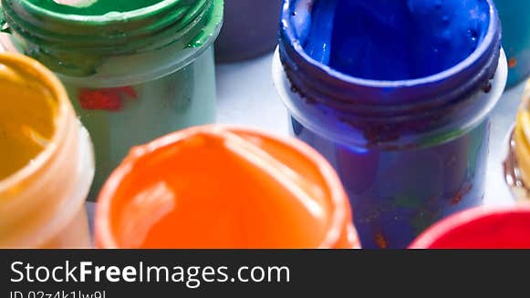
From the red paint jar @ <519, 230> to the orange paint jar @ <224, 194> it is 3.8 cm.
The camera is separated from the orange paint jar @ <224, 194> by 20.9 cm.
